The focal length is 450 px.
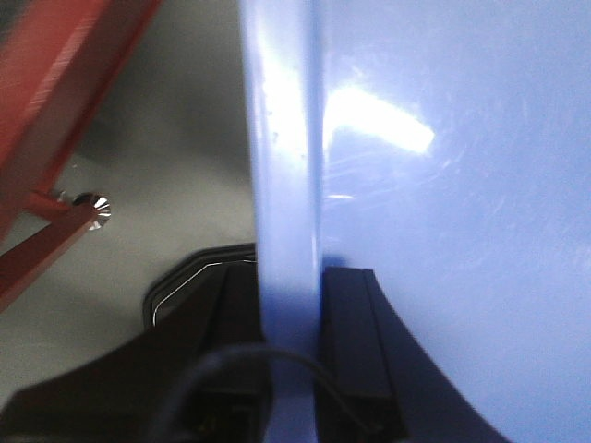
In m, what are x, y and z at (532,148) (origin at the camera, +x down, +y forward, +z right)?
(-0.016, 0.143, 0.077)

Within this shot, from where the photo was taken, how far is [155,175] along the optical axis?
97.2 centimetres

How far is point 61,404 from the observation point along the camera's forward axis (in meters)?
0.063

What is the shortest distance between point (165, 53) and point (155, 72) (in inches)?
1.78

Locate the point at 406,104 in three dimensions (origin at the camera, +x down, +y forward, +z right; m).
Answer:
(-0.028, 0.132, 0.035)

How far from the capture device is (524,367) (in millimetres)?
165

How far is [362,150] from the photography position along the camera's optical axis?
13.5cm

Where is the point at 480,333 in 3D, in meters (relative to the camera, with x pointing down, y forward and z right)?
(0.046, 0.159, 0.068)

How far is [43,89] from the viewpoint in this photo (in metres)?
0.227

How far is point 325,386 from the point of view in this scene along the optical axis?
8.0cm

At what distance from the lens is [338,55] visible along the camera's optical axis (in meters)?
0.129

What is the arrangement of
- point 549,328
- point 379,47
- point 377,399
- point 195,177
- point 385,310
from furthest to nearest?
point 195,177, point 549,328, point 379,47, point 385,310, point 377,399

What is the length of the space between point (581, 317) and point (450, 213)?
0.067 metres

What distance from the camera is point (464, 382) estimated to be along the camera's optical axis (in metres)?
0.165

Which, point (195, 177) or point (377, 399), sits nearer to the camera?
point (377, 399)

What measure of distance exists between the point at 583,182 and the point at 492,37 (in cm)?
5.8

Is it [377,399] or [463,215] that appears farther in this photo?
[463,215]

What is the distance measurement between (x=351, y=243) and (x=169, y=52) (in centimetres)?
89.6

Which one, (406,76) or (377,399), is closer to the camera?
(377,399)

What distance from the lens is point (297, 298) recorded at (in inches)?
3.83

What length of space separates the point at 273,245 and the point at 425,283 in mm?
76

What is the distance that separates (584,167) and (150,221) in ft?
2.930

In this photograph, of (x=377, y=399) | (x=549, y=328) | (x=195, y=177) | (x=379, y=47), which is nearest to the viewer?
(x=377, y=399)
